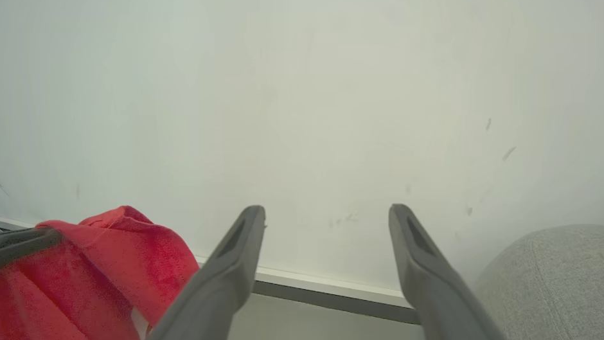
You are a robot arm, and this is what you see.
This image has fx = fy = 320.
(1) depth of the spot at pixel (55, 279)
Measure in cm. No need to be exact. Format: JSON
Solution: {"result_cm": 20}
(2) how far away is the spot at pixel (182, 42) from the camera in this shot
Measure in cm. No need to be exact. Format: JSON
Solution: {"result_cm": 48}
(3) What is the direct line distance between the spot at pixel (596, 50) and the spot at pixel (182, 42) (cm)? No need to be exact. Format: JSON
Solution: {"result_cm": 52}
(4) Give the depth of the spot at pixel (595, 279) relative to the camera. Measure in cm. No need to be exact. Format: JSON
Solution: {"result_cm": 19}
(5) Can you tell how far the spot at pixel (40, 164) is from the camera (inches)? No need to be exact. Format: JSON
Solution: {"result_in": 27}
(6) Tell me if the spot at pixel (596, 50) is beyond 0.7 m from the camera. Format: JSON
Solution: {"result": false}
